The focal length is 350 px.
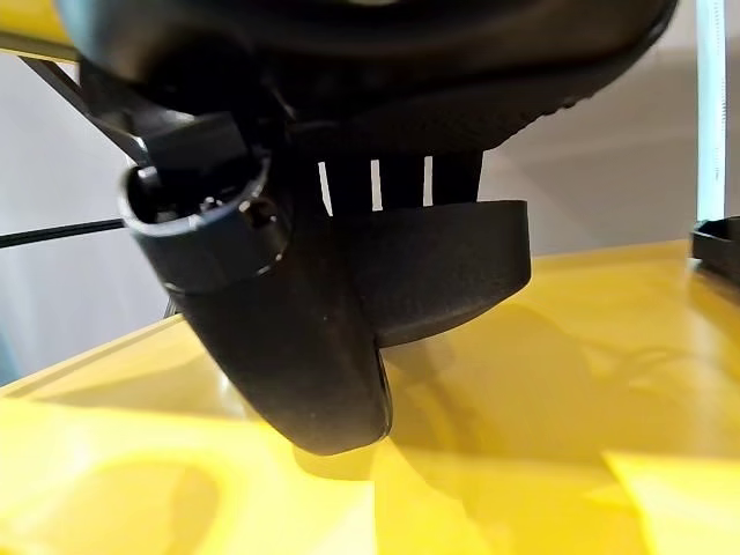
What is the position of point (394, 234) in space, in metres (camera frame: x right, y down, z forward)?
(0.006, -0.012, 0.078)

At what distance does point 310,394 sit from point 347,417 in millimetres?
12

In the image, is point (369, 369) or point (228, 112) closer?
point (228, 112)

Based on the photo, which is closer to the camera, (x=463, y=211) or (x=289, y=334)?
(x=289, y=334)

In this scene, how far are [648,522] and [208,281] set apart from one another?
4.89 inches

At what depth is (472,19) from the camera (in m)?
0.04

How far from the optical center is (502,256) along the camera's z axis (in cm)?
8.7

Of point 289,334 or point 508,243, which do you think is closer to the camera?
point 289,334

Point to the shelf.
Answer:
(554, 382)

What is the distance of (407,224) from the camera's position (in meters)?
0.08

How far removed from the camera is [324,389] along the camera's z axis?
69mm

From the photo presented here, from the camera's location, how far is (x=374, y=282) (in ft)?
0.25

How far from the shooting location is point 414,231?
0.08 meters

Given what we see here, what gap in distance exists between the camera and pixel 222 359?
6.3 cm

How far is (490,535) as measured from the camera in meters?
0.10

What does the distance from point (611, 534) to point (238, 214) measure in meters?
0.12

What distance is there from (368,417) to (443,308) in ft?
0.10

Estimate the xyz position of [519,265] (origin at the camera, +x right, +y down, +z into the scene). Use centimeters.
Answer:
(3.9, -0.6, 9.1)
